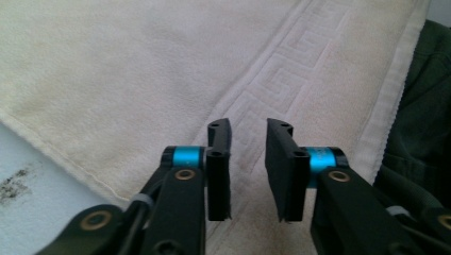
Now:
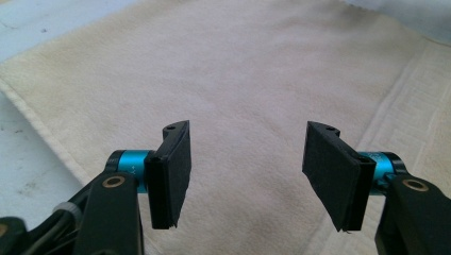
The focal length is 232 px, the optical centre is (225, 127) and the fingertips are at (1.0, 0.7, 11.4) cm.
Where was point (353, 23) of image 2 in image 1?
out of view
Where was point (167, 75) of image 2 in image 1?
[82, 13]
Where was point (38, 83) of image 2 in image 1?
out of view
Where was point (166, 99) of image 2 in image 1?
[80, 33]
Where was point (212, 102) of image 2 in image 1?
[126, 30]
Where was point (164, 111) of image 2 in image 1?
[76, 43]
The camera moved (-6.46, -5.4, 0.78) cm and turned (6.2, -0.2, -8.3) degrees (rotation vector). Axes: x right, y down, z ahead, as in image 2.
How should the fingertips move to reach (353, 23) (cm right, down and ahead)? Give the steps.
Match in image 1: out of view, so can't triangulate
Estimated depth ≈ 28.0 cm
Right of the camera ≈ 15.6 cm
Down from the camera ≈ -12.7 cm
From the fingertips = (right, down, depth) − fingertips = (15.6, -12.7, 28.0) − (1.0, 0.7, 11.4) = (14.6, -13.4, 16.6) cm
Between the fingers? no
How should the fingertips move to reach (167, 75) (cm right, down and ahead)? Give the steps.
Match in image 1: (82, 13)
Lens distortion: small
With the camera's turn undone = (82, 13) rotated by (-6.2, 0.2, 8.3) degrees = (105, 25)
Parallax in x = 105 − 167 = -62 px
Pixels from centre = 105 − 225 = -120 px
Depth = (focal length × move right − pixels from centre × move ahead) / parallax = (232 × (-6.46) − (-120) × 0.78) / (-62) = (-1498.72 − (-93.6)) / (-62) = -1405.12 / (-62) = 22.7 cm
Right of the camera = (x − centre x) × depth / focal length = (167 − 225) × 22.7 / 232 = -5.7 cm
Down from the camera = (y − centre y) × depth / focal length = (75 − 127) × 22.7 / 232 = -5.1 cm
From the fingertips = (right, down, depth) − fingertips = (-5.7, -5.1, 22.7) − (1.0, 0.7, 11.4) = (-6.7, -5.8, 11.3) cm
Between the fingers? no
